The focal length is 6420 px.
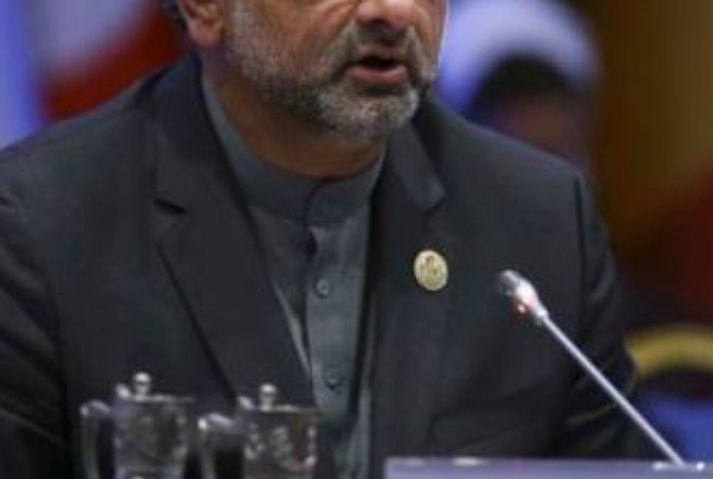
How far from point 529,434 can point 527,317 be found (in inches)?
6.1

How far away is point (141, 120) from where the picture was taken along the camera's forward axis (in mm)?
7226

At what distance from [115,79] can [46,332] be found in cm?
572

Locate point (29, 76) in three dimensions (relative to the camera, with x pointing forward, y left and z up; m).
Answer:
(12.23, 0.62, 0.31)

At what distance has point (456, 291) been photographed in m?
7.12

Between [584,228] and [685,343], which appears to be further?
[685,343]

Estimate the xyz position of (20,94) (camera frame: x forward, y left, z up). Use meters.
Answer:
(12.16, 0.64, 0.27)

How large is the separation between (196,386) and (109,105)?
0.64 metres

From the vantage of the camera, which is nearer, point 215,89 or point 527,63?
point 215,89

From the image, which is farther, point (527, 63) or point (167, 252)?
point (527, 63)

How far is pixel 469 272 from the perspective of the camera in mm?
7170

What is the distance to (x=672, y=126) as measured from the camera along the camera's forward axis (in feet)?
44.4

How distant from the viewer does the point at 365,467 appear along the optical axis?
6.83 metres

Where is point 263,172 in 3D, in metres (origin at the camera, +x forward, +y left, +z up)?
(7.25, 0.11, 0.08)

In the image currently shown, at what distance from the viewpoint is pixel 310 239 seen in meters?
7.21

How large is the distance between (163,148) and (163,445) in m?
1.56

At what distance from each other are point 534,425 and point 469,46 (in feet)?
16.7

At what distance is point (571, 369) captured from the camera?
7170 mm

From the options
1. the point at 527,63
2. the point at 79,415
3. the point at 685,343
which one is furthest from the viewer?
the point at 527,63

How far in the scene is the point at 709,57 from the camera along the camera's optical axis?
13.5 m

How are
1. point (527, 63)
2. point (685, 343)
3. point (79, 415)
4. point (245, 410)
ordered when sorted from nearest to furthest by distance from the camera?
point (245, 410)
point (79, 415)
point (685, 343)
point (527, 63)

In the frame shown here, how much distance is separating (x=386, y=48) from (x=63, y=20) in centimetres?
548

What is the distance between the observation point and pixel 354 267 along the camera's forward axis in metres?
7.22
